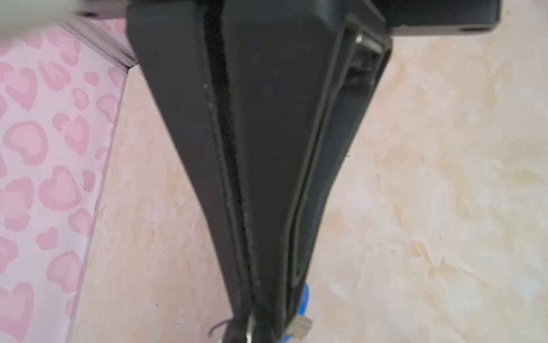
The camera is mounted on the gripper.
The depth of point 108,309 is 557 mm.
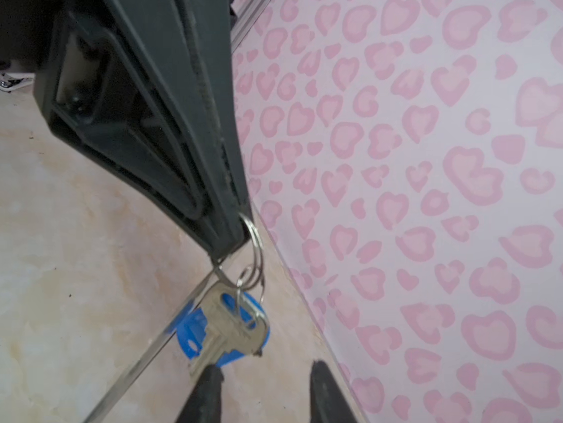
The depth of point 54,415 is 302 mm.
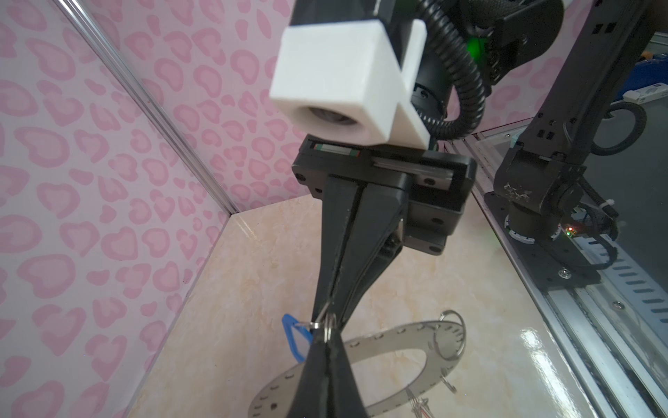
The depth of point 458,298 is 367 mm.
